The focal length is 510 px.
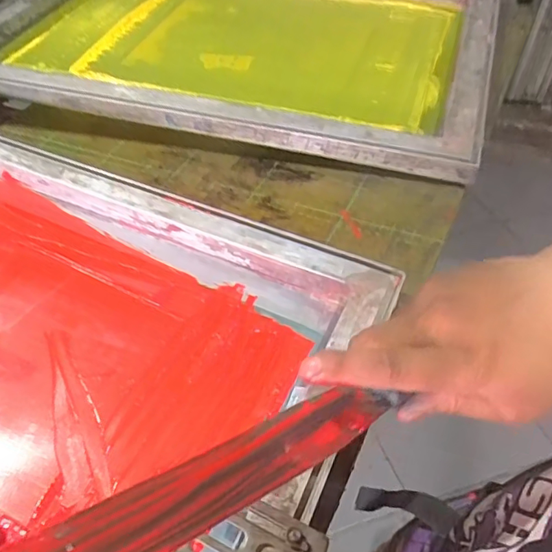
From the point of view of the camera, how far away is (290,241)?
18.00 inches

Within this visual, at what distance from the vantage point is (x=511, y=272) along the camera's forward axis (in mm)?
248

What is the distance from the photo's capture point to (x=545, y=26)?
1.90 meters

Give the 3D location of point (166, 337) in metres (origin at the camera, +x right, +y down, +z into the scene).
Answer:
(-0.090, 0.050, 0.406)

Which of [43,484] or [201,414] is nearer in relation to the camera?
[43,484]

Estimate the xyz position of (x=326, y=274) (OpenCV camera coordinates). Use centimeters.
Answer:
(4.1, -0.1, 43.4)

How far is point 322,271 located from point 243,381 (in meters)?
0.12

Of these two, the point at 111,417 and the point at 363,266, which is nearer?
the point at 111,417

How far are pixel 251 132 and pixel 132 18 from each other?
409 mm

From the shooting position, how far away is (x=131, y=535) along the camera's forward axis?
0.558 feet

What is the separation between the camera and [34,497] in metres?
0.31

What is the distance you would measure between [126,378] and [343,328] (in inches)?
6.72

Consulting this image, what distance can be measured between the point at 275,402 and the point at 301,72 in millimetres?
459

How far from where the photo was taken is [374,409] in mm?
234

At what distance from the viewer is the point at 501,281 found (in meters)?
0.24

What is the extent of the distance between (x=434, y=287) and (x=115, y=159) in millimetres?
491

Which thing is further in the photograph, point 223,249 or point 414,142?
point 414,142

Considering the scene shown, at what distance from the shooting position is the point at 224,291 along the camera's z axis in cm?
44.5

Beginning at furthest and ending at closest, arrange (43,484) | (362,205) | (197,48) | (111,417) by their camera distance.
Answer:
1. (197,48)
2. (362,205)
3. (111,417)
4. (43,484)

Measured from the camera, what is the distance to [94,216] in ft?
1.62

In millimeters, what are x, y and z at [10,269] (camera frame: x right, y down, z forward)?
(-245, -6, 446)

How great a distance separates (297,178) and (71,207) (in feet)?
0.80

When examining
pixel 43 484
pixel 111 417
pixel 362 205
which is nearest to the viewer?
pixel 43 484
